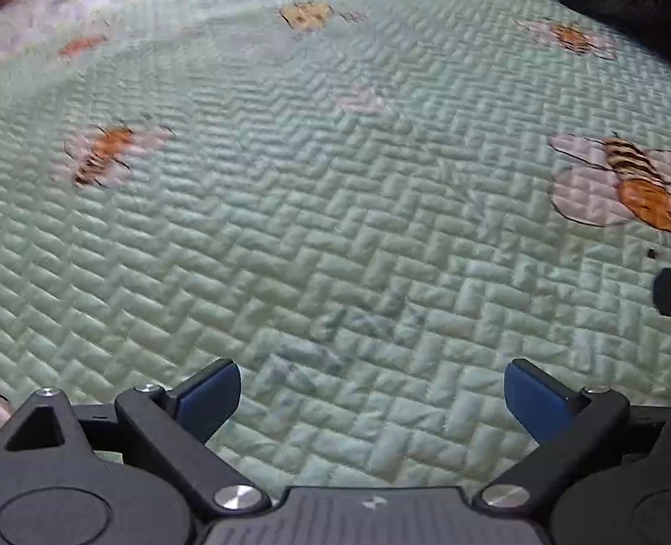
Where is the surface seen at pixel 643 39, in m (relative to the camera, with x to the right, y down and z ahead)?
(0.423, -0.325, 0.467)

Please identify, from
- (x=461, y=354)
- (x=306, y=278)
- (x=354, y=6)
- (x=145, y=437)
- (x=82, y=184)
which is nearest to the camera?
(x=145, y=437)

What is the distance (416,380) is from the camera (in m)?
0.24

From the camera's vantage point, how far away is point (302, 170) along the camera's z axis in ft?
1.17

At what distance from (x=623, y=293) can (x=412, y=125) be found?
0.22 m

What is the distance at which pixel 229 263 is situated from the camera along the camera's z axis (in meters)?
0.30

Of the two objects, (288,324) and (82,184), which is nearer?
(288,324)

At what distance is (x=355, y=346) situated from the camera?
0.26 m

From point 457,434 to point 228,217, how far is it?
217 millimetres

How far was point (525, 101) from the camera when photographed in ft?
1.29

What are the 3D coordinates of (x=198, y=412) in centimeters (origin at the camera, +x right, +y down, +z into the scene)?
(-3.9, 4.0, 12.2)

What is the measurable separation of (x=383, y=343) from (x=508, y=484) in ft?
0.65

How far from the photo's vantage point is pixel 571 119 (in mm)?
373

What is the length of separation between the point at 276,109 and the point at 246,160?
0.258 feet

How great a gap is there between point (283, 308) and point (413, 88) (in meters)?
0.27

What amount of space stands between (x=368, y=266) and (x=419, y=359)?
72 millimetres

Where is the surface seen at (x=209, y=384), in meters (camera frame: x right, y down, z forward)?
(-0.037, 0.033, 0.129)

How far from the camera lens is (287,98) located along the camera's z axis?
0.43m

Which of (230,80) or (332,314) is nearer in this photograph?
(332,314)

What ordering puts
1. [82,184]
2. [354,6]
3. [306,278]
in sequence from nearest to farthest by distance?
[306,278]
[82,184]
[354,6]

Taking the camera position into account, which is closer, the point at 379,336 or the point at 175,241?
the point at 379,336

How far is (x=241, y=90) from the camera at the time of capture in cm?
44.7

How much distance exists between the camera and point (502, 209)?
31.1 centimetres
